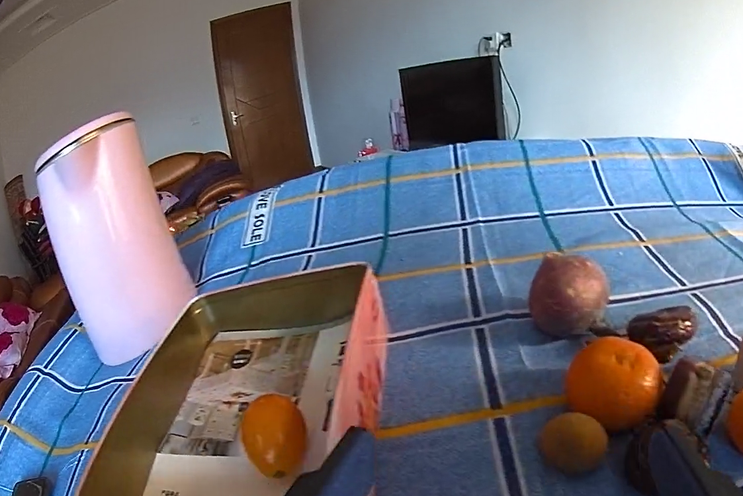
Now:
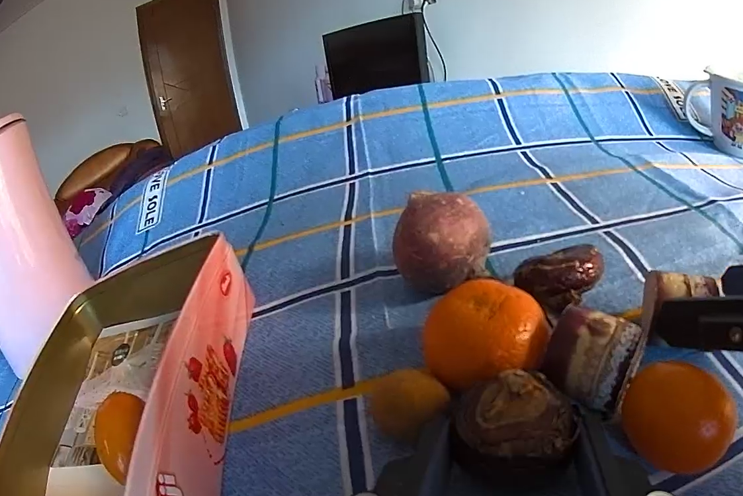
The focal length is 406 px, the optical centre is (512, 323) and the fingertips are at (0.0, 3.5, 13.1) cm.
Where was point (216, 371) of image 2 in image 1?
[372, 386]
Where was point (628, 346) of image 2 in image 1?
[724, 388]
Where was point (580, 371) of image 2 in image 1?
[688, 404]
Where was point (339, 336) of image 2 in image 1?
[481, 366]
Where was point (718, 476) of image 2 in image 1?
out of view
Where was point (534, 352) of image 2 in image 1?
[655, 393]
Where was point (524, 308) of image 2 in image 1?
[648, 360]
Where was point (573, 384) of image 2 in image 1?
[683, 413]
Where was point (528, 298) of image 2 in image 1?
[646, 351]
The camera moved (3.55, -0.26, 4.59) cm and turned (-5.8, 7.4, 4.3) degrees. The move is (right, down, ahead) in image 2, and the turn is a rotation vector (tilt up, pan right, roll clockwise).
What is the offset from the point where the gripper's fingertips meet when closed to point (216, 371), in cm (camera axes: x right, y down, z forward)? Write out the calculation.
Match in image 1: (372, 386)
Lens distortion: too large to triangulate
Depth by eye ≈ 14.3 cm
Right of the camera ≈ -13.1 cm
Down from the camera ≈ 2.1 cm
Offset = (right, down, depth) - fingertips = (-13.1, 2.1, 14.3) - (0.0, 3.5, 13.1) = (-13.1, -1.4, 1.2) cm
Between the fingers? no
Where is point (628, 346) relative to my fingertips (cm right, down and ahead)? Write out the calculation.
Match in image 1: (724, 388)
Lens distortion: too large to triangulate
Depth by eye ≈ 12.8 cm
Right of the camera = (x - centre x) · depth / focal length = (628 - 512) · 12.8 / 406 = 3.7 cm
Down from the camera = (y - centre y) · depth / focal length = (346 - 323) · 12.8 / 406 = 0.7 cm
Offset = (right, down, depth) - fingertips = (3.7, 0.7, 12.8) - (0.0, 3.5, 13.1) = (3.7, -2.8, -0.3) cm
Between the fingers? no
